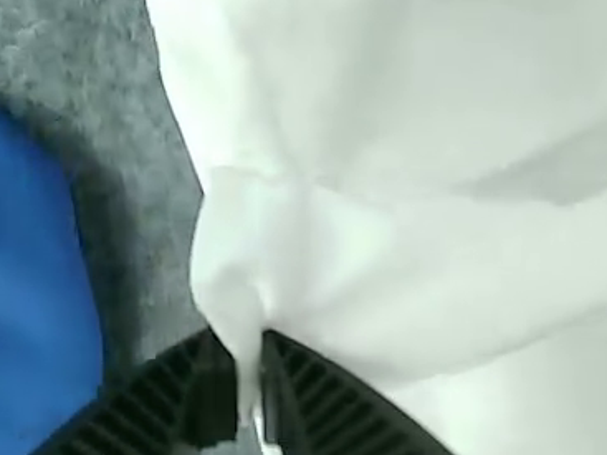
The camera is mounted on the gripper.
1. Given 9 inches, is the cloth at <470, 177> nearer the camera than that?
Yes.
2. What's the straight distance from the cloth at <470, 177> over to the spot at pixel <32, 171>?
Roughly 3.5 inches.
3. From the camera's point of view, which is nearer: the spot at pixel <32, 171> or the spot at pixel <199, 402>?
The spot at pixel <199, 402> is nearer the lens.
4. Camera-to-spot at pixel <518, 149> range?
6.0 inches.
